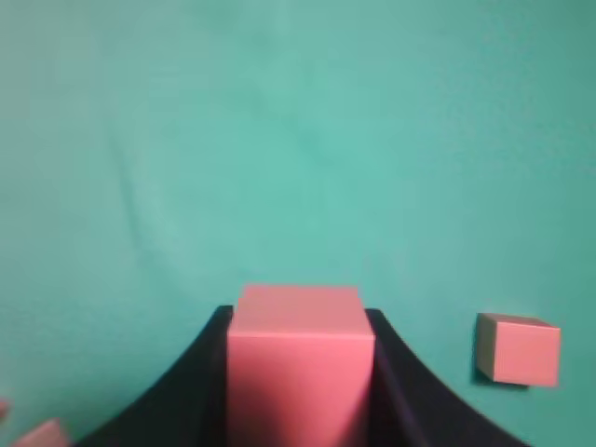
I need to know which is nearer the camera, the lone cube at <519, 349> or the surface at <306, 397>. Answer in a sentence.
It's the surface at <306, 397>.
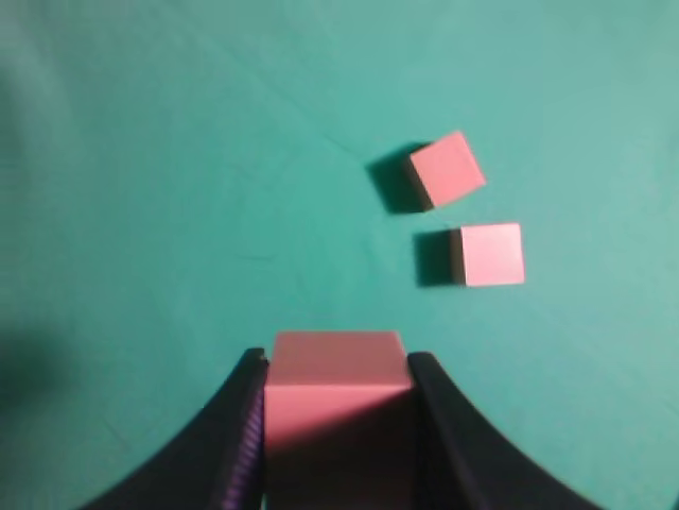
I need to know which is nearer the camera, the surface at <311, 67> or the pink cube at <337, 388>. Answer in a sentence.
It's the pink cube at <337, 388>.
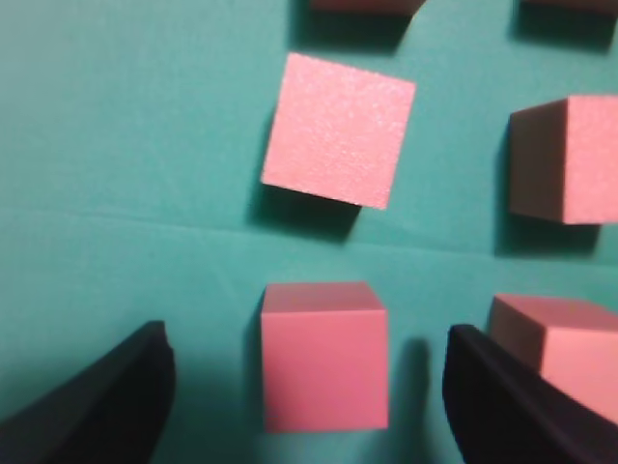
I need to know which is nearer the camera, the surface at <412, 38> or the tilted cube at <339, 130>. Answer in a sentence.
It's the tilted cube at <339, 130>.
